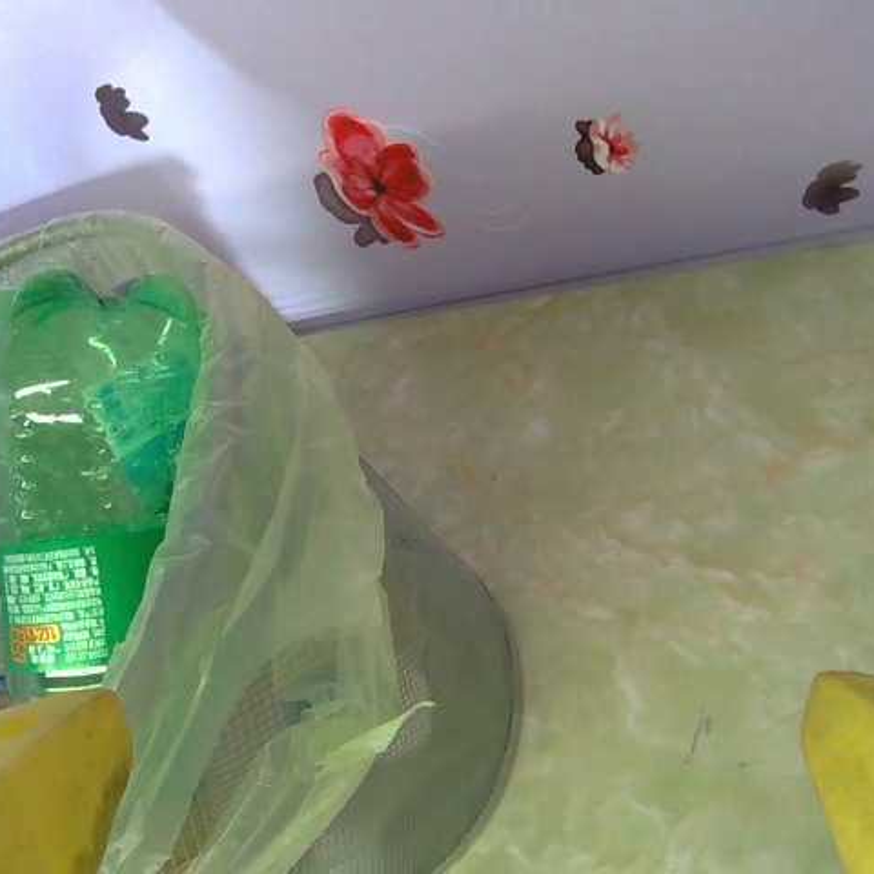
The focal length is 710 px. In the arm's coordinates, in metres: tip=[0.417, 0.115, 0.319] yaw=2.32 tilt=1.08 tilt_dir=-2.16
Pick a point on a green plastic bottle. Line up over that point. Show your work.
Green plastic bottle: pixel (79, 374)
Where the gripper would land: (736, 853)
Gap right in the picture ≈ -0.107 m
Gap up in the picture ≈ 0.095 m
Picture right, in the arm's axes = (cos(yaw), sin(yaw)) = (cos(2.32), sin(2.32)) = (-0.681, 0.732)
Picture up, in the arm's axes = (-sin(yaw), cos(yaw)) = (-0.732, -0.681)
Move = gap right · picture right + gap up · picture up = -0.107 · (-0.681, 0.732) + 0.095 · (-0.732, -0.681) = (0.003, -0.143) m
Goal = tip + move = (0.417, 0.115) + (0.003, -0.143) = (0.420, -0.028) m
Distance to move = √(0.003² + (-0.143)²) = 0.143 m
Lined up before moving (within 0.02 m)? 0.143 ≥ 0.02, so no
